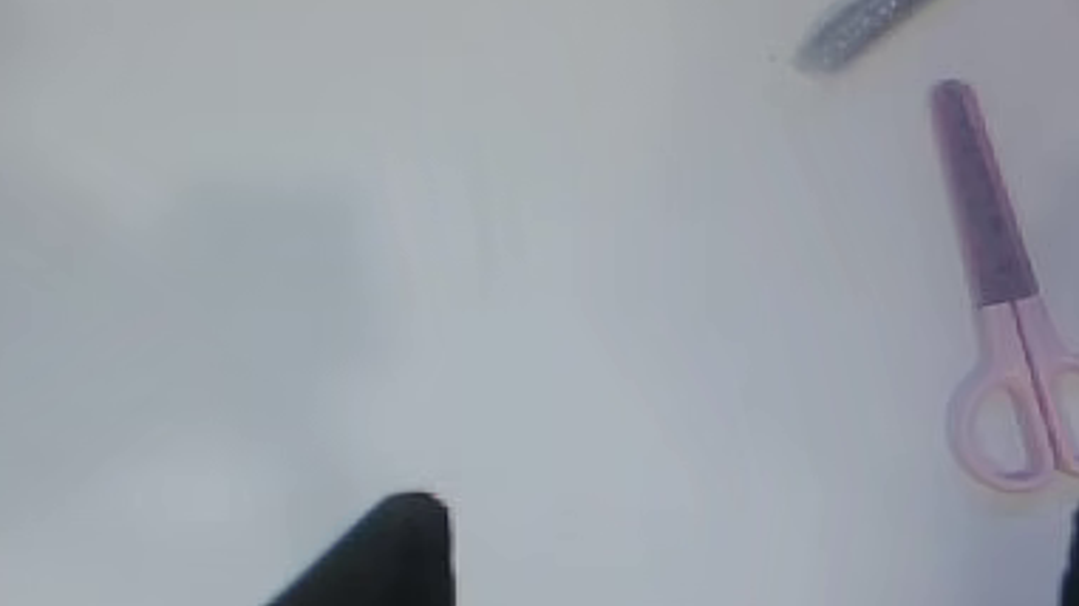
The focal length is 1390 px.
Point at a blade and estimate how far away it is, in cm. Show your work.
Pixel: (995, 250)
Edge pixels: (957, 84), (1007, 302)
Size in the image = sqrt((1007 - 957)**2 + (302 - 84)**2) = 224 px
Real size ~ 6.7 cm
Distance from the camera = focal length * real size / size in the image = 1390 * 6.7 / 224 = 41.6 cm
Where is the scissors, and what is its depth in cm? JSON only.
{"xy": [1026, 363], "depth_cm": 40.5}
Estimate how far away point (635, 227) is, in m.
0.399
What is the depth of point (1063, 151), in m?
0.423
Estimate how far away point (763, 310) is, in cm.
39.9
